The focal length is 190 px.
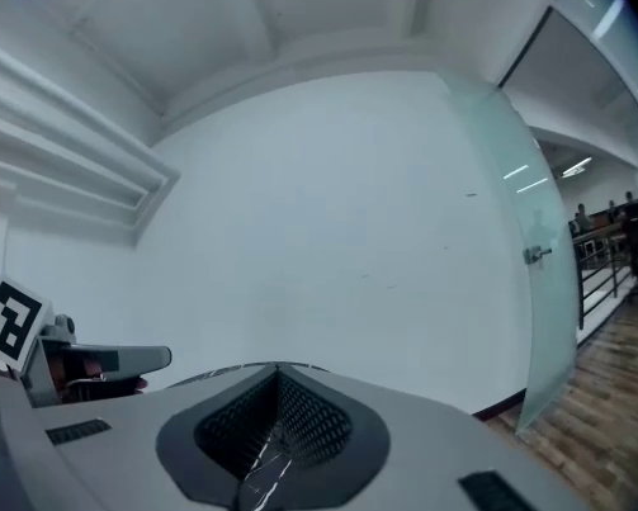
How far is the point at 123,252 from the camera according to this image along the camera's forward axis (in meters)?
0.914

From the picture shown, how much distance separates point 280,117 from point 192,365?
166.3 centimetres

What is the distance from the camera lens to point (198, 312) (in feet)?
3.007

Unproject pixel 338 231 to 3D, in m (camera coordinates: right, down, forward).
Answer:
(0.097, -0.122, 0.974)

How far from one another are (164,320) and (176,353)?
22.5cm

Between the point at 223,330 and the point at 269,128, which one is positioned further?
the point at 269,128

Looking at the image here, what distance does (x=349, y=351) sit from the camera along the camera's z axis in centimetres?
87.9

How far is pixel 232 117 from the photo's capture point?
110.7 centimetres

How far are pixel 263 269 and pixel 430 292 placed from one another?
0.861m

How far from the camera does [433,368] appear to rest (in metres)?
0.855

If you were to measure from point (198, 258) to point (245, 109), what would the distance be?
1.086m

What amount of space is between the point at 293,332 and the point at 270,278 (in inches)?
11.79

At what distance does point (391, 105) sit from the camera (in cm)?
110.2

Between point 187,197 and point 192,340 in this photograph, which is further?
point 187,197

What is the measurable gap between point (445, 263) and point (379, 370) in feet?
2.096

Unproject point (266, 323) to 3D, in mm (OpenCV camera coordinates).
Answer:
(-258, 349, 905)

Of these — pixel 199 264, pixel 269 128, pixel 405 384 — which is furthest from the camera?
pixel 269 128

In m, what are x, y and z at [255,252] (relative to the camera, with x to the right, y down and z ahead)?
(-0.331, -0.016, 0.965)

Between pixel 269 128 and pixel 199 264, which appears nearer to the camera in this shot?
pixel 199 264

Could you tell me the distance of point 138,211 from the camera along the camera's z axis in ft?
3.350

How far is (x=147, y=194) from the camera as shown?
1038 millimetres

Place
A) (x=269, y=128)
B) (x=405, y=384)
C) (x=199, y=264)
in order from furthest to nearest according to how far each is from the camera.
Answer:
(x=269, y=128), (x=199, y=264), (x=405, y=384)

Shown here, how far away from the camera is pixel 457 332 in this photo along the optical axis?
87.9 cm
